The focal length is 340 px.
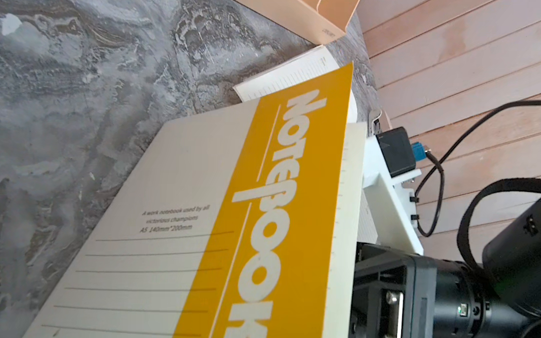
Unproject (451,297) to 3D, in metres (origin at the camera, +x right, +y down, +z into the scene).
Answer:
(0.119, 0.079, 0.203)

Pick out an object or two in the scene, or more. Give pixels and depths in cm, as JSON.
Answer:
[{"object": "yellow-striped cover", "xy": [271, 255], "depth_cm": 12.9}]

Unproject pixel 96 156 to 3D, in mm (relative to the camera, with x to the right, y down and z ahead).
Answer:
(-95, -6, 209)

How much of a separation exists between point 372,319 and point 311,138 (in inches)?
3.70

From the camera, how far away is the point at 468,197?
63.0 centimetres

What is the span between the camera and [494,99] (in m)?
0.589

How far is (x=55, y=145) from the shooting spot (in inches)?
7.69

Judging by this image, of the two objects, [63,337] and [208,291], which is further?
[63,337]

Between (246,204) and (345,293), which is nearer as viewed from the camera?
(345,293)

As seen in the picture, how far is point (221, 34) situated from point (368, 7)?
52.8 centimetres

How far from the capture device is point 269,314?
0.114m

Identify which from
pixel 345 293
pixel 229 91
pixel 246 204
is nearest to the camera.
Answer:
pixel 345 293

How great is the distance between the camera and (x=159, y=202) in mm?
189

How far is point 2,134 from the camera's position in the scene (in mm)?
180

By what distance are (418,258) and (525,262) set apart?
0.083 m

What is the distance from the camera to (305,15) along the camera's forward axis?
0.393m

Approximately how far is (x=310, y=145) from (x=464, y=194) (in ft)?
2.003

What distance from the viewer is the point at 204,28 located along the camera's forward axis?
30.6 centimetres
